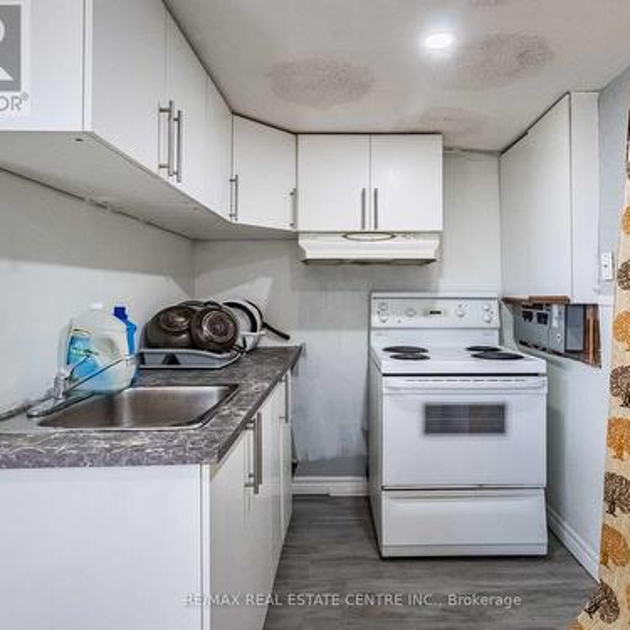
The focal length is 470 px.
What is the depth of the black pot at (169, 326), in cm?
209.0
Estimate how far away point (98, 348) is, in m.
1.57
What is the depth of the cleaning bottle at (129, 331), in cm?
173.0
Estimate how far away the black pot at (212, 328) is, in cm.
213.5
